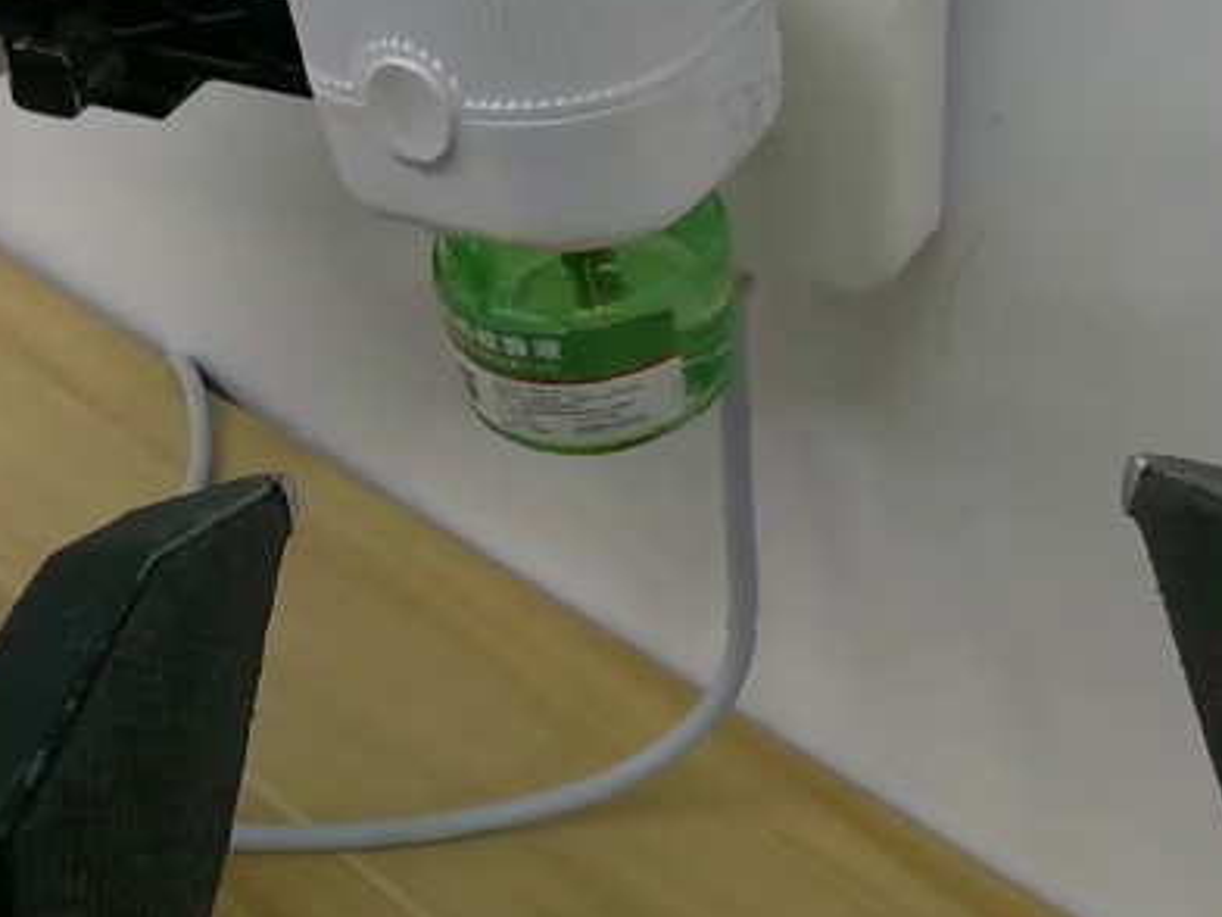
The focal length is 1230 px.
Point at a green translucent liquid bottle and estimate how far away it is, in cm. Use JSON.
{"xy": [584, 329], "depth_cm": 17.5}
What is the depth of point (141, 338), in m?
0.529
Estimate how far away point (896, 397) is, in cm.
27.5
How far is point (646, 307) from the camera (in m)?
0.176
